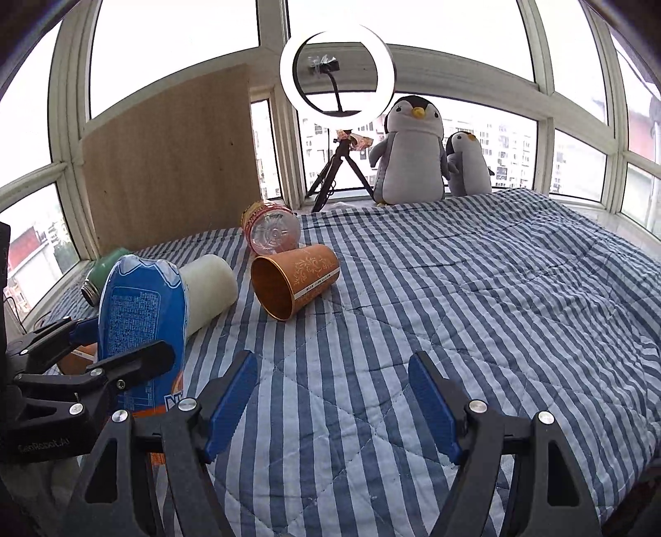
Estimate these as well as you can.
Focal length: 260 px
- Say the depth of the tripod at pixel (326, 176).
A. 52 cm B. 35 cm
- A. 52 cm
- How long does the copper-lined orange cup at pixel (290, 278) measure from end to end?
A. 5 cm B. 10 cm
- B. 10 cm
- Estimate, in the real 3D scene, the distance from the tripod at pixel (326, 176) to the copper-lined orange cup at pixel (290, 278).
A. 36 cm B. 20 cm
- A. 36 cm
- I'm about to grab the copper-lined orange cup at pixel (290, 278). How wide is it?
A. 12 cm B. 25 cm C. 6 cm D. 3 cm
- C. 6 cm
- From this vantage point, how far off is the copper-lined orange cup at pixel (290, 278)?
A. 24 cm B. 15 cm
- A. 24 cm
